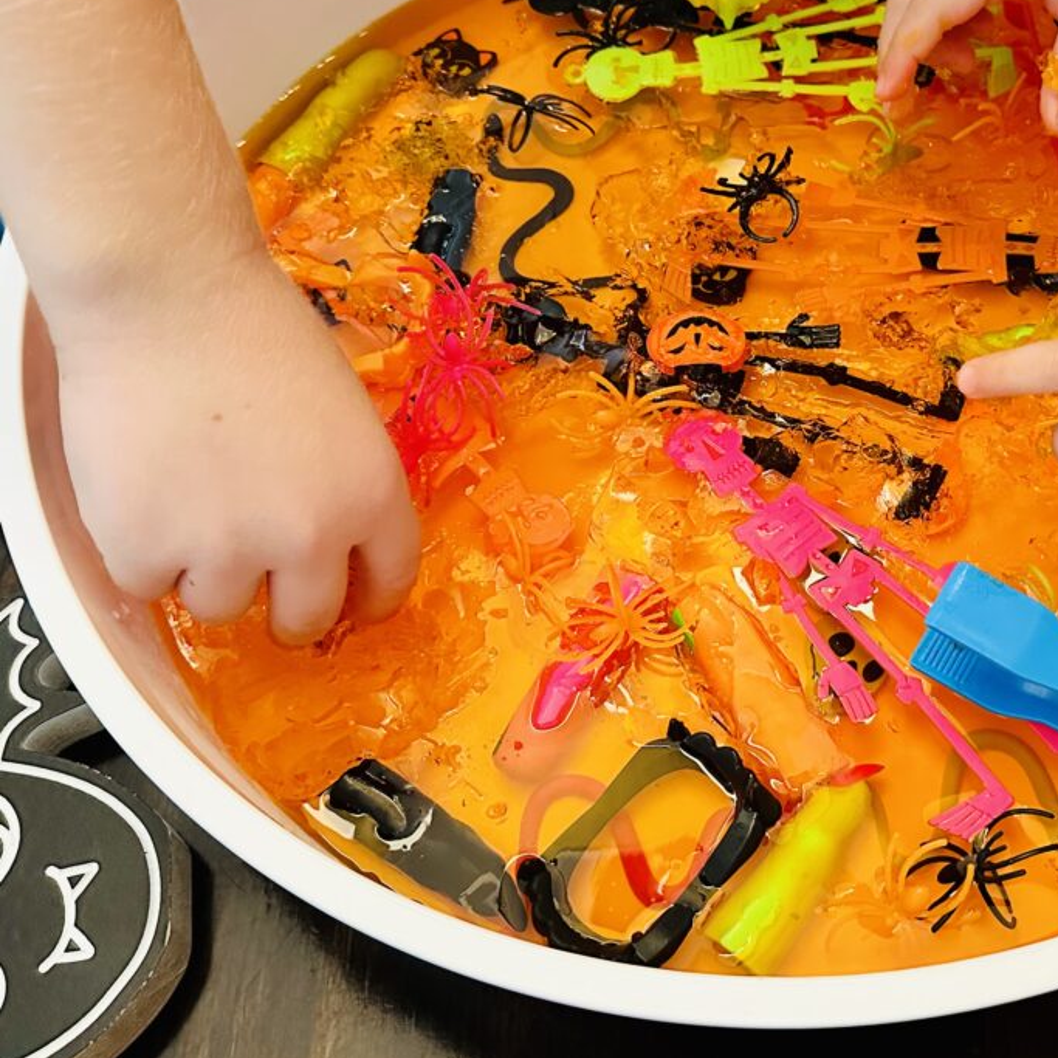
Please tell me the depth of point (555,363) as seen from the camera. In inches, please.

~26.8 inches

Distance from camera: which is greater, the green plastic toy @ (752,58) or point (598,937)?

The green plastic toy @ (752,58)

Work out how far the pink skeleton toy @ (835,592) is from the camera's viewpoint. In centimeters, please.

~64.6 centimeters

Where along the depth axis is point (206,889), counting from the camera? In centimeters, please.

~63.5 centimeters

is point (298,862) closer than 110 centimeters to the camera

Yes

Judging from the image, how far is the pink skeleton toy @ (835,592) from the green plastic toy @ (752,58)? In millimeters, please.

~191 millimeters

